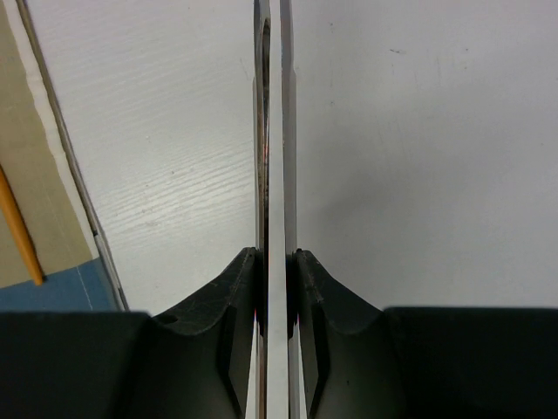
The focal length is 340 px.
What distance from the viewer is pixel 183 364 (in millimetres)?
47

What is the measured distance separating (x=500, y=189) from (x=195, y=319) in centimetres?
23.4

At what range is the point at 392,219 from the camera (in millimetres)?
232

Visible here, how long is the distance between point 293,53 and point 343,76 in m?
0.04

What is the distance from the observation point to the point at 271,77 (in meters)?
0.22

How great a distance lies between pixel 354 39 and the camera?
22.1 centimetres

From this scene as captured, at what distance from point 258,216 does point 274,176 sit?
0.03 m

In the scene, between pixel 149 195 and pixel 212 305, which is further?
pixel 149 195

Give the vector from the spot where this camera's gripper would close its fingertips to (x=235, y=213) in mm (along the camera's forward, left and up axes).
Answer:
(83, 27, 17)

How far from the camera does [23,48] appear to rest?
22.0 cm

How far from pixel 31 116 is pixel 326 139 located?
0.638 feet

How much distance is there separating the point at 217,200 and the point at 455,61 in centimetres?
18.1

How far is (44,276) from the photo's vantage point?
0.23m

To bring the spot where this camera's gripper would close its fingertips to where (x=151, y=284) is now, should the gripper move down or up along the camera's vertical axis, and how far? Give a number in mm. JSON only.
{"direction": "down", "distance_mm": 32}

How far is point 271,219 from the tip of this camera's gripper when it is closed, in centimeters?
8.3

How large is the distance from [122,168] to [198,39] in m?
0.10

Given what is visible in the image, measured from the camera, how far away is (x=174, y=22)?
0.721 ft

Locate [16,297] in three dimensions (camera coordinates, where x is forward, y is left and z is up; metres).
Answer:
(0.235, 0.180, -0.062)

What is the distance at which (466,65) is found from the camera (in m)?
0.22

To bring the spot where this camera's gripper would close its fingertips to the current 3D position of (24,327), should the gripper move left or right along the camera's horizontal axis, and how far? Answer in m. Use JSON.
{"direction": "left", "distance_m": 0.025}

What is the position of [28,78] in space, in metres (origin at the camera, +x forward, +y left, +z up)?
(0.221, 0.161, 0.084)

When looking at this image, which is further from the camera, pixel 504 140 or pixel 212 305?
pixel 504 140

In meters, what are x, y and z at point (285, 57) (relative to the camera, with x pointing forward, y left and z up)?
(0.221, -0.006, 0.097)

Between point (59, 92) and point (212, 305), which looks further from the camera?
point (59, 92)

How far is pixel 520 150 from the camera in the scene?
0.23 meters
